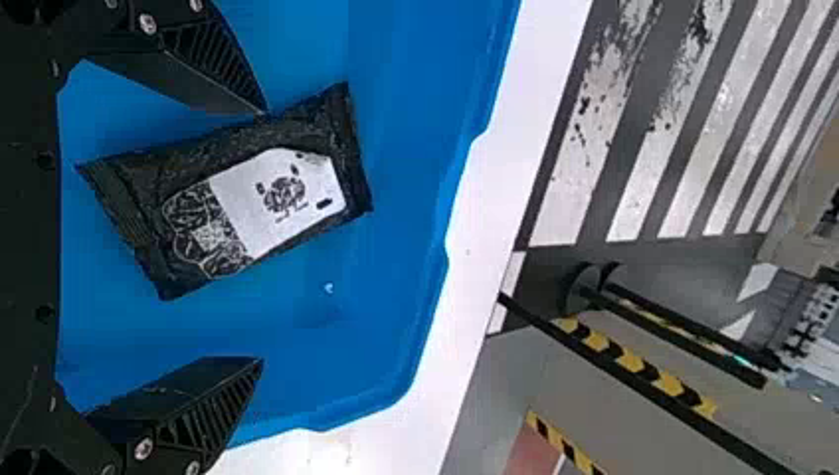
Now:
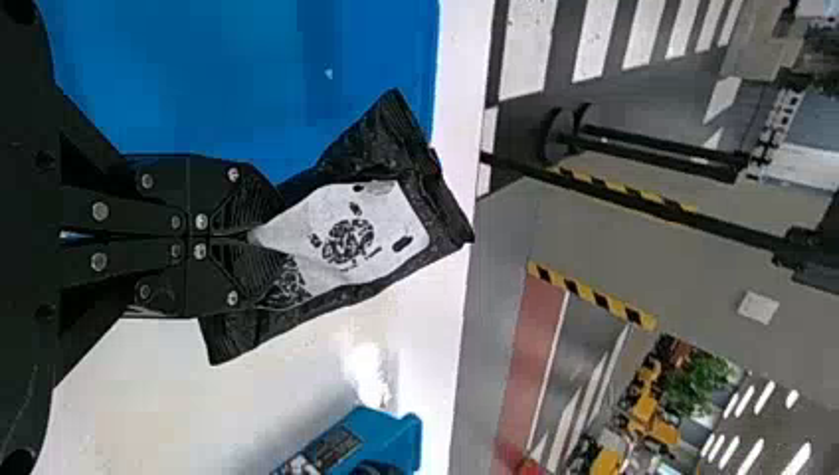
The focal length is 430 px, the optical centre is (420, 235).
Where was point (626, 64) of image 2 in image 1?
[662, 233]
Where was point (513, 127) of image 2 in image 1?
[538, 273]
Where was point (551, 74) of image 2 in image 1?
[585, 230]
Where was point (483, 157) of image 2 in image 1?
[501, 298]
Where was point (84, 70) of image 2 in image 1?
[64, 285]
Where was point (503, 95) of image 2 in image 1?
[534, 242]
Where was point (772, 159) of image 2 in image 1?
[808, 352]
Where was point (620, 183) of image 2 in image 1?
[637, 354]
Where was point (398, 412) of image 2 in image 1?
out of view
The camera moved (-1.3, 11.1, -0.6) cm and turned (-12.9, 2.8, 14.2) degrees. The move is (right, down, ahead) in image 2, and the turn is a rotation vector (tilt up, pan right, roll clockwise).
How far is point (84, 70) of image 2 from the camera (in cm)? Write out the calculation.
Same point in image 1: (64, 285)
Lens distortion: small
Corrected for the turn = (64, 285) rotated by (12.9, -2.8, -14.2) degrees = (48, 279)
Parallax in y = 279 - 70 = 209 px
Pixels from centre = 279 - 235 = 44 px
Depth = (focal length · move down - pixels from centre · move ahead) / parallax = (430 · 11.1 - 44 · (-0.6)) / 209 = (4773 - (-26.4)) / 209 = 4799.4 / 209 = 23.0 cm
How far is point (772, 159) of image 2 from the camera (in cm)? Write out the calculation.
Same point in image 1: (808, 352)
Lens distortion: small
Corrected for the turn = (808, 352) rotated by (12.9, -2.8, -14.2) degrees = (772, 161)
Parallax in y = 161 - 159 = 2 px, too small to triangulate
Depth ≈ 927.4 cm
